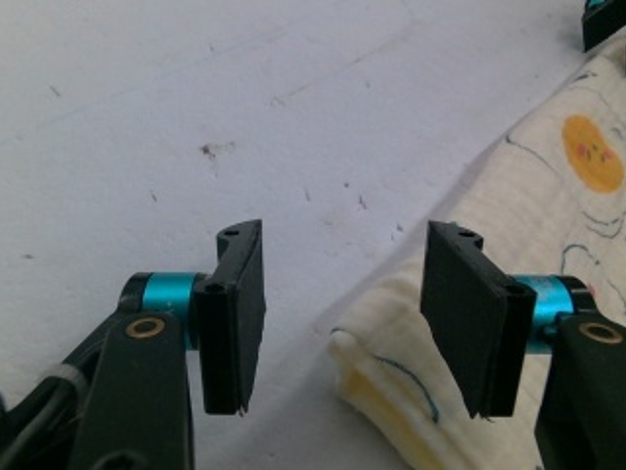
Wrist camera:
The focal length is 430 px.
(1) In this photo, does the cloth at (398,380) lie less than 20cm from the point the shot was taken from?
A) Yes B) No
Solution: A
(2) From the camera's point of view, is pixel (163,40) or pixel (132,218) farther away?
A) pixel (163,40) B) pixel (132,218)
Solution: A
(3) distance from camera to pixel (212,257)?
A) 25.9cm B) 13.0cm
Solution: B
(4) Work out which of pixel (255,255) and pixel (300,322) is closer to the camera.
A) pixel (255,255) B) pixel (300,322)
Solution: A
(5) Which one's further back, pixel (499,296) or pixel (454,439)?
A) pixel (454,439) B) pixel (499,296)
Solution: A
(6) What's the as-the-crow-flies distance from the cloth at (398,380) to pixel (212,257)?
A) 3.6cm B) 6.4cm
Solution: B
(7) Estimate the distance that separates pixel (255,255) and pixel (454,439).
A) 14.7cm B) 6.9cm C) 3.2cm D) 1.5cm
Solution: B
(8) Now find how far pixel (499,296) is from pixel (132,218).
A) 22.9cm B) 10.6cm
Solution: B
